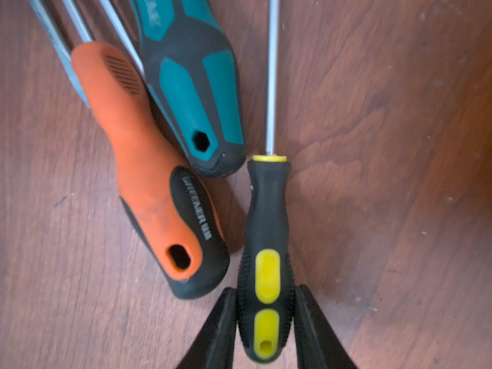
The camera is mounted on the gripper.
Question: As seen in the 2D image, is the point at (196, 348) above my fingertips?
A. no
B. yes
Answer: A. no

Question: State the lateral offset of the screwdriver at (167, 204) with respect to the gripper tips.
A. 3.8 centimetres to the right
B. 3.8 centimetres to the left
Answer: B. 3.8 centimetres to the left

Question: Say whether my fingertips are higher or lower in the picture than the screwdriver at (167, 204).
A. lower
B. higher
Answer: A. lower

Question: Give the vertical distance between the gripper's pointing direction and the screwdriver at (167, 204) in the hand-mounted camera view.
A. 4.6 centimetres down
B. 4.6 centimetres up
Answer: B. 4.6 centimetres up

